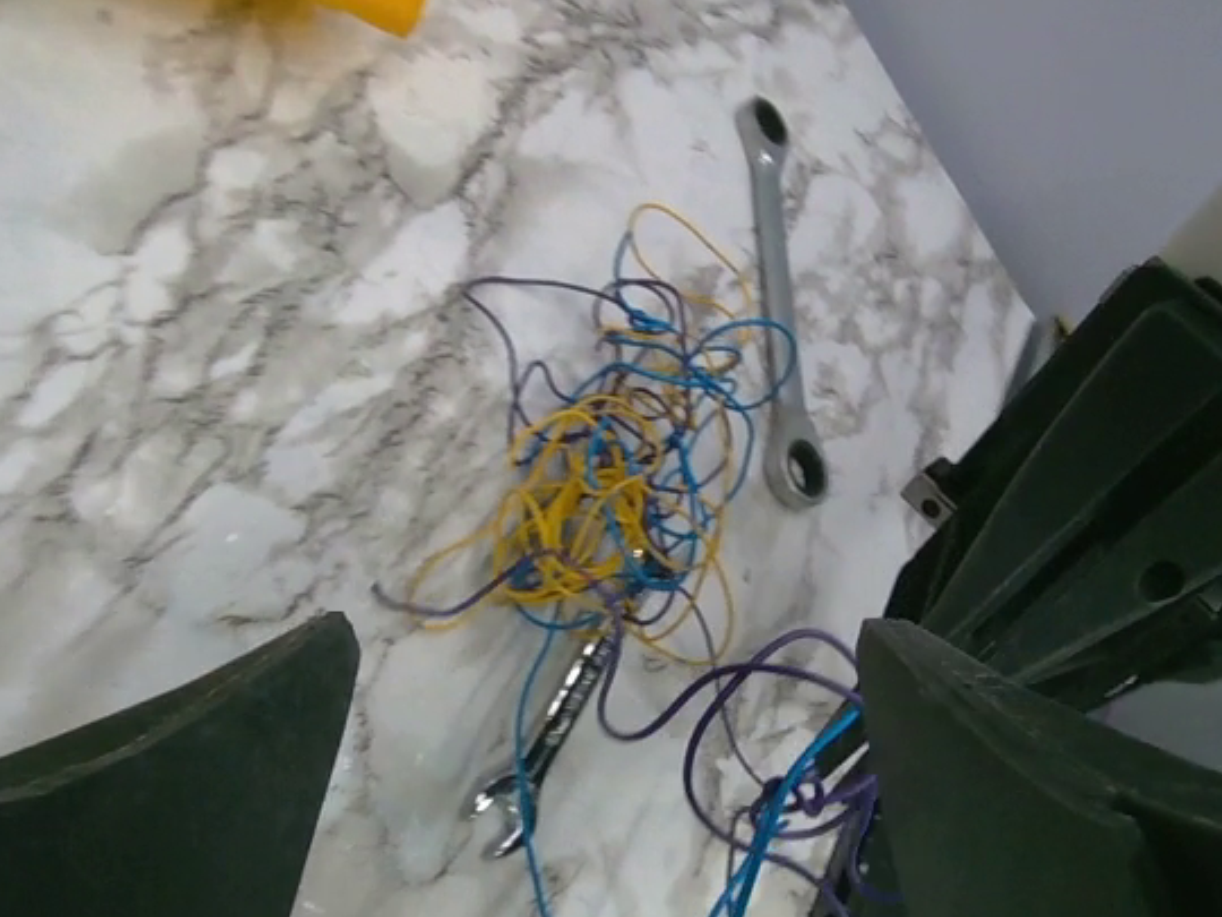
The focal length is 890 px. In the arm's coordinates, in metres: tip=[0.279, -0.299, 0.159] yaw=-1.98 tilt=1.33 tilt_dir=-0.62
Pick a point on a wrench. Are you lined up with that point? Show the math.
Wrench: at (795, 469)
Going straight down, the gripper lands at: (302, 740)
Error right in the image ≈ 0.214 m
Error up in the image ≈ 0.148 m
Image right, in the arm's axes = (cos(yaw), sin(yaw)) = (cos(-1.98), sin(-1.98)) = (-0.398, -0.917)
Image up, in the arm's axes = (-sin(yaw), cos(yaw)) = (0.917, -0.398)
Move = error right × image right + error up × image up = 0.214 × (-0.398, -0.917) + 0.148 × (0.917, -0.398) = (0.051, -0.255) m
Target = tip + move = (0.279, -0.299) + (0.051, -0.255) = (0.330, -0.554) m
Distance to move = √(0.051² + (-0.255)²) = 0.260 m
Lined up (within 0.02 m)? 0.260 ≥ 0.02, so no
